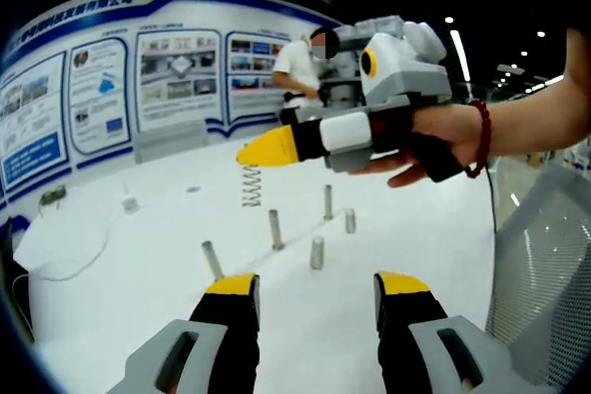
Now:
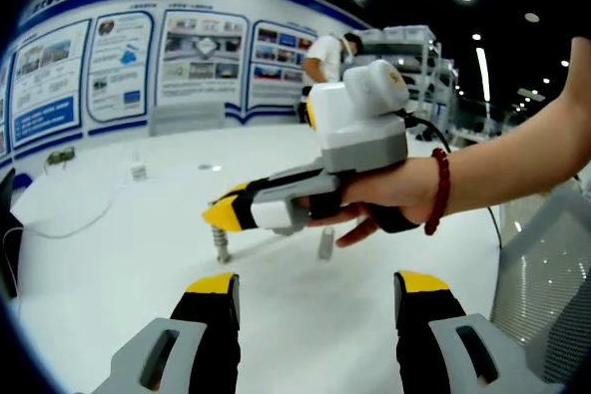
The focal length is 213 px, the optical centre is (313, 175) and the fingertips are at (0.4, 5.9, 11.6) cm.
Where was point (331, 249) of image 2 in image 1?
[322, 258]
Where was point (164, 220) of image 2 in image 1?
[161, 250]
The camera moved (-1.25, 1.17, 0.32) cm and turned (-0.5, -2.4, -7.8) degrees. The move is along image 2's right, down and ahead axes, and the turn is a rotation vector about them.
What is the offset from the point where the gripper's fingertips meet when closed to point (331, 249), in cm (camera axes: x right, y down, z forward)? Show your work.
Same point in image 1: (322, 258)
Lens distortion: too large to triangulate
Depth ~ 24.4 cm
Right of the camera ~ 2.1 cm
Down from the camera ~ 8.9 cm
Offset = (right, down, depth) - fingertips = (2.1, 8.9, 24.4) - (0.4, 5.9, 11.6) = (1.7, 3.0, 12.8) cm
Between the fingers? no
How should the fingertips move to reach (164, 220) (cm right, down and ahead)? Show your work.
Same point in image 1: (161, 250)
Lens distortion: too large to triangulate
Depth ~ 25.5 cm
Right of the camera ~ -22.3 cm
Down from the camera ~ 6.8 cm
Offset = (right, down, depth) - fingertips = (-22.3, 6.8, 25.5) - (0.4, 5.9, 11.6) = (-22.7, 0.9, 13.9) cm
Between the fingers? no
